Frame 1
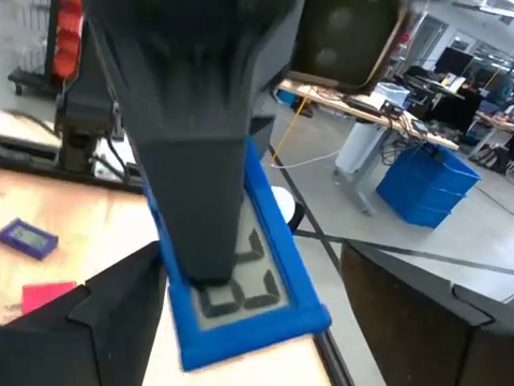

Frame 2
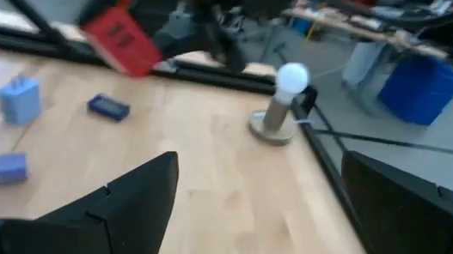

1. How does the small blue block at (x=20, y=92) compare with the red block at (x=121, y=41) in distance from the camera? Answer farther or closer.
farther
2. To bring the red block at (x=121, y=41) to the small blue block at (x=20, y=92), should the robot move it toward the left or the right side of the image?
left
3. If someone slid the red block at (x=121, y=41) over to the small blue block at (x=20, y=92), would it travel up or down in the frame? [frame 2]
down
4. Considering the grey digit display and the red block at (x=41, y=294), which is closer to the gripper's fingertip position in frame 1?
the grey digit display
